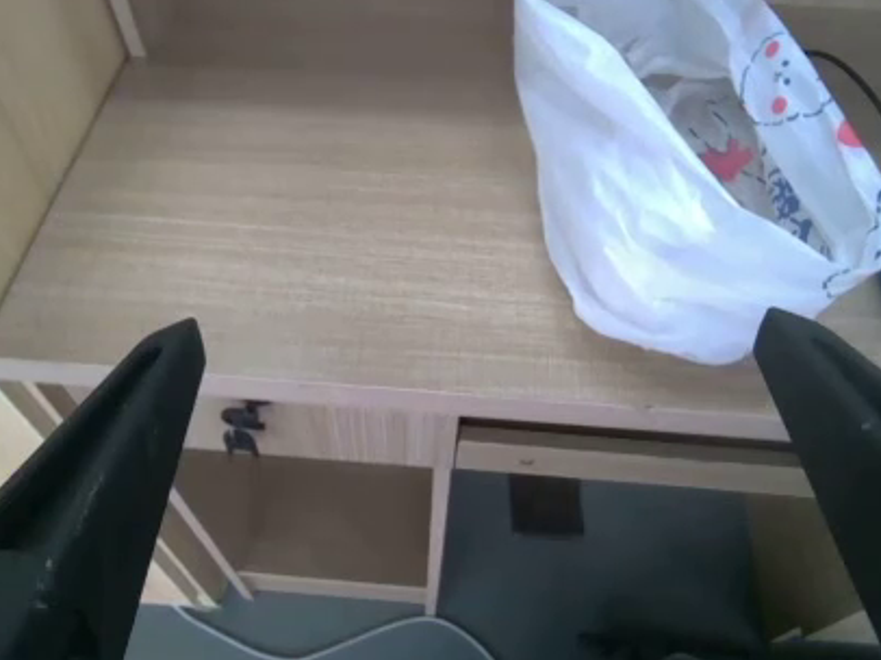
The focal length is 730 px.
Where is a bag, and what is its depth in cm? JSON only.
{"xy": [721, 211], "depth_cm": 37.4}
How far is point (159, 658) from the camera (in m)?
1.04
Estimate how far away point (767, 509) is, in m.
1.08
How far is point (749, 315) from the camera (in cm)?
42.3
